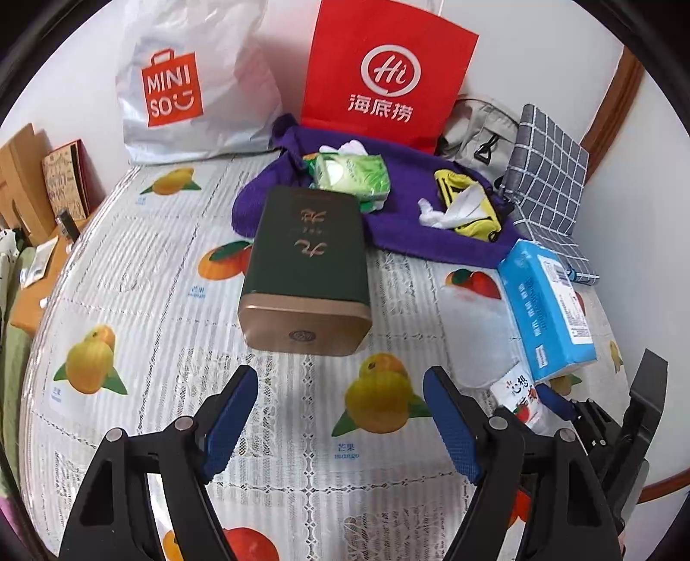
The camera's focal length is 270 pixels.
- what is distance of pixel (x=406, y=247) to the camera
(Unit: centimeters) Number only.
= 25.7
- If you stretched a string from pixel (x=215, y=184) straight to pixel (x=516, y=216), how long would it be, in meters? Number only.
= 0.446
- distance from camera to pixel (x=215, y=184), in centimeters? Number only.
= 28.1
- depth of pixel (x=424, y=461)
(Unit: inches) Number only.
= 6.5
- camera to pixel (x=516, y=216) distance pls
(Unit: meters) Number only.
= 0.347
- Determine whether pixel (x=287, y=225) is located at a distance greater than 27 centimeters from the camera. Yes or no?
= No
